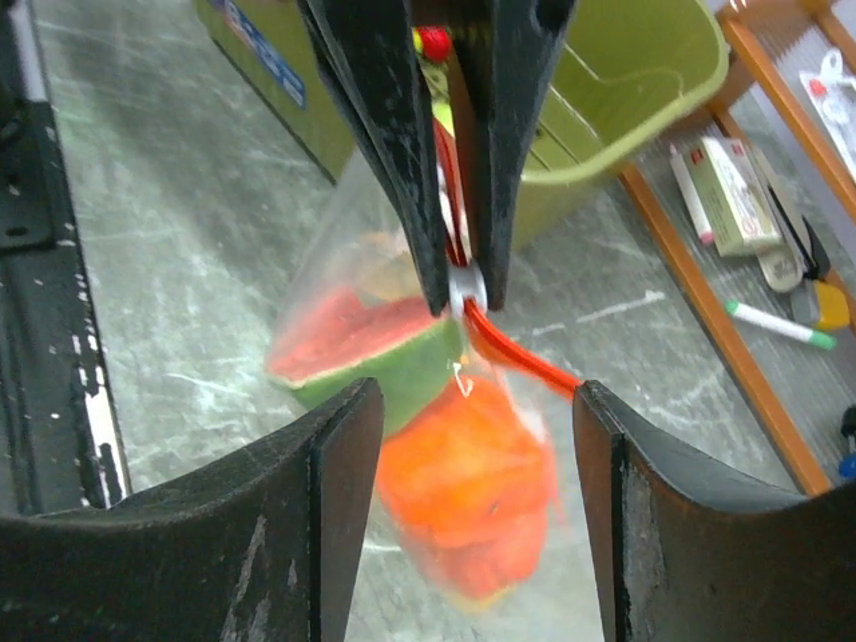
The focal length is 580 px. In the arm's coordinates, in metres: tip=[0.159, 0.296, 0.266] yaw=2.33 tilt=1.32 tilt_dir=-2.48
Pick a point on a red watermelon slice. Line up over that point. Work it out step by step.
Red watermelon slice: pixel (403, 333)
Spot straight below the gripper: (352, 509)
Offset right in the image ~ -0.015 m, ignoring height (the point only appears right of the landing spot because of the viewpoint)
Offset up in the image ~ 0.025 m
Image right, in the arm's axes = (cos(yaw), sin(yaw)) = (cos(2.33), sin(2.33)) = (-0.688, 0.725)
Image up, in the arm's axes = (-sin(yaw), cos(yaw)) = (-0.725, -0.688)
Move = offset right * image right + offset up * image up = -0.015 * (-0.688, 0.725) + 0.025 * (-0.725, -0.688) = (-0.008, -0.028) m
Target = tip + move = (0.159, 0.296) + (-0.008, -0.028) = (0.151, 0.268) m
Length of the move = sqrt((-0.008)**2 + (-0.028)**2) = 0.029 m
Lined up before moving (within 0.02 m)? 0.029 >= 0.02, so no
